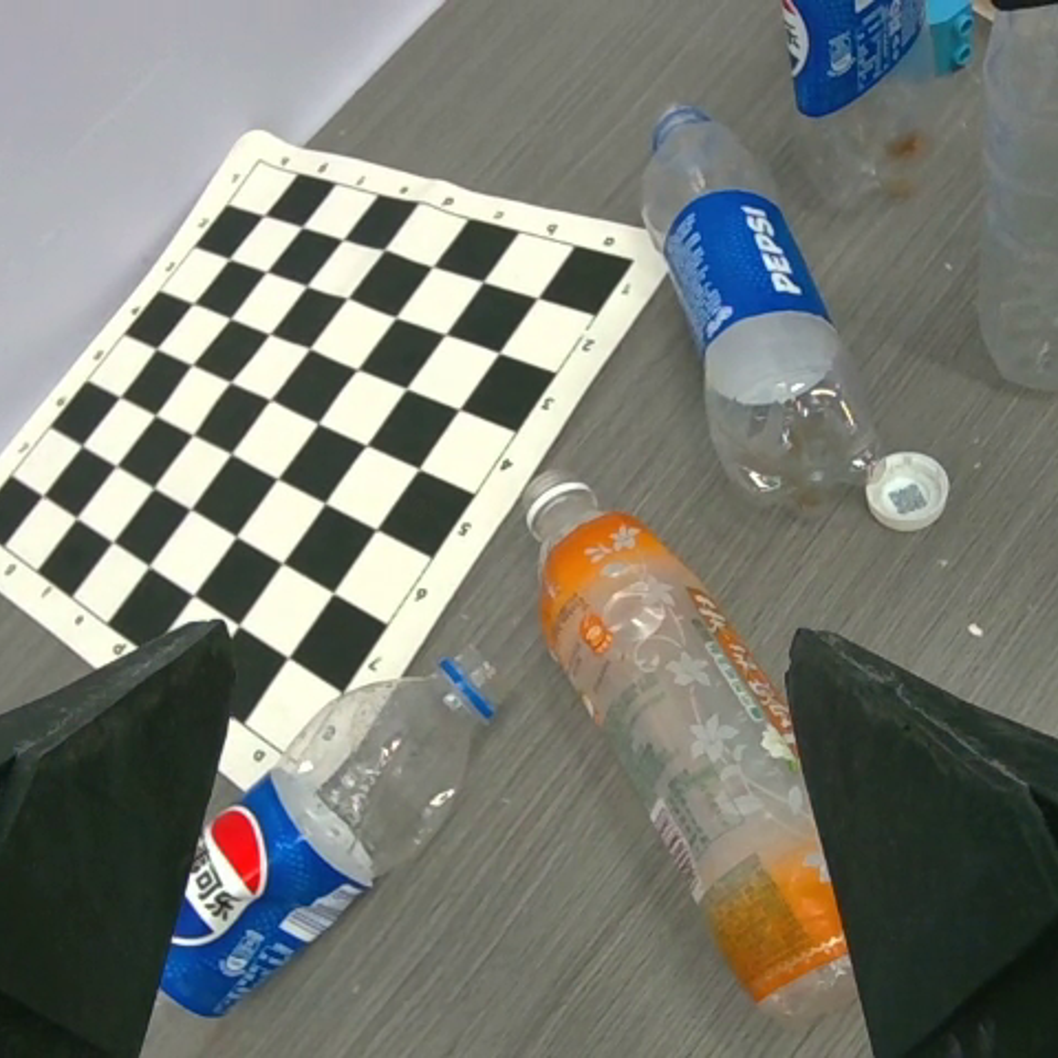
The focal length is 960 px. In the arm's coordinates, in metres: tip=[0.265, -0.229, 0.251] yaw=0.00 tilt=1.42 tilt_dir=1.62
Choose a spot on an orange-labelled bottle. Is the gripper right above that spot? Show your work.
Orange-labelled bottle: at (684, 699)
Going straight down, the gripper lands at: (708, 866)
Gap right in the picture ≈ -0.002 m
Gap up in the picture ≈ 0.053 m
Picture right, in the arm's axes = (cos(yaw), sin(yaw)) = (cos(0.00), sin(0.00)) = (1.000, 0.000)
Picture up, in the arm's axes = (-sin(yaw), cos(yaw)) = (0.000, 1.000)
Move = gap right × picture right + gap up × picture up = -0.002 × (1.000, 0.000) + 0.053 × (0.000, 1.000) = (-0.002, 0.053) m
Target = tip + move = (0.265, -0.229) + (-0.002, 0.053) = (0.263, -0.176) m
Distance to move = √((-0.002)² + 0.053²) = 0.053 m
Lined up (within 0.02 m)? 0.053 ≥ 0.02, so no
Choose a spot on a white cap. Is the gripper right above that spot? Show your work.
White cap: at (911, 479)
Going straight down, the gripper lands at: (708, 866)
Gap right in the picture ≈ 0.089 m
Gap up in the picture ≈ 0.153 m
Picture right, in the arm's axes = (cos(yaw), sin(yaw)) = (cos(0.00), sin(0.00)) = (1.000, 0.000)
Picture up, in the arm's axes = (-sin(yaw), cos(yaw)) = (0.000, 1.000)
Move = gap right × picture right + gap up × picture up = 0.089 × (1.000, 0.000) + 0.153 × (0.000, 1.000) = (0.089, 0.153) m
Target = tip + move = (0.265, -0.229) + (0.089, 0.153) = (0.354, -0.076) m
Distance to move = √(0.089² + 0.153²) = 0.177 m
Lined up (within 0.02 m)? 0.177 ≥ 0.02, so no
